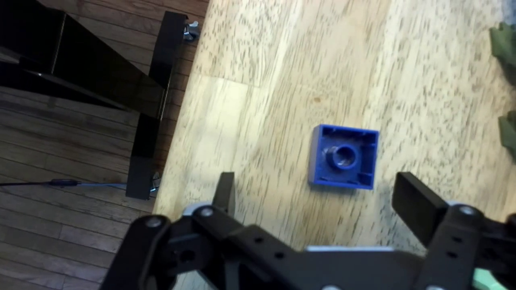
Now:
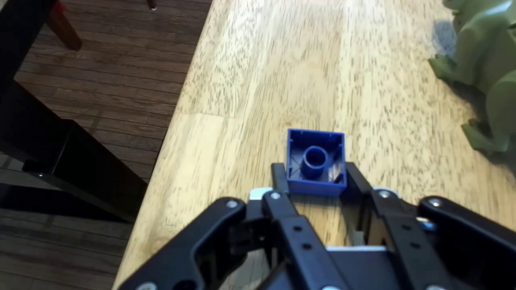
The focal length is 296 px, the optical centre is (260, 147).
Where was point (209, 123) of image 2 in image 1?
[232, 92]
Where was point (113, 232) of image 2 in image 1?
[117, 117]
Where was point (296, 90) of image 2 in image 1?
[330, 57]
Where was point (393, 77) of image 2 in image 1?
[443, 49]
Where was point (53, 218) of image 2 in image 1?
[54, 99]
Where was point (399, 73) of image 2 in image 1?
[451, 44]
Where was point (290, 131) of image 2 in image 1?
[322, 126]
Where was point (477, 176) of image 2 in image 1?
[495, 174]
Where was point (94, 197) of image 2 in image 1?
[97, 94]
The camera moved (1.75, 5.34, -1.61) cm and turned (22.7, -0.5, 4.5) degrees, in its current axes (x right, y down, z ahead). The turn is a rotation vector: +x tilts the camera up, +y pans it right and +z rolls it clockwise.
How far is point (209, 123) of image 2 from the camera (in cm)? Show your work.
Match in image 1: (232, 92)
Lens distortion: small
Without the rotation = (232, 92) rotated by (-22.7, 0.5, -4.5) degrees = (235, 213)
Parallax in y = 213 − 123 = 90 px
Pixels from centre = 213 − 147 = 66 px
Depth = (focal length × move down − pixels from centre × move ahead) ÷ parallax = (296 × 5.34 − 66 × (-1.61)) ÷ 90 = (1580.64 − (-106.26)) ÷ 90 = 1686.9 ÷ 90 = 18.7 cm
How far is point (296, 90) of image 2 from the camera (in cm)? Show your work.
Match in image 1: (330, 57)
Lens distortion: small
Without the rotation = (330, 57) rotated by (-22.7, 0.5, -4.5) degrees = (327, 172)
Parallax in y = 172 − 90 = 82 px
Pixels from centre = 172 − 147 = 25 px
Depth = (focal length × move down − pixels from centre × move ahead) ÷ parallax = (296 × 5.34 − 25 × (-1.61)) ÷ 82 = (1580.64 − (-40.25)) ÷ 82 = 1620.89 ÷ 82 = 19.8 cm
